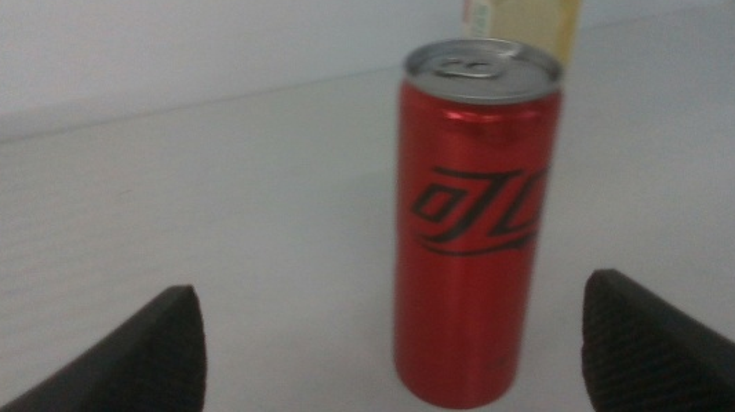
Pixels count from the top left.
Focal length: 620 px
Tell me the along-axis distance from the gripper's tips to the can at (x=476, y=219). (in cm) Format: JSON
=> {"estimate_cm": 9.6}
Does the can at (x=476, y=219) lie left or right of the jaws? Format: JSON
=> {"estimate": "right"}
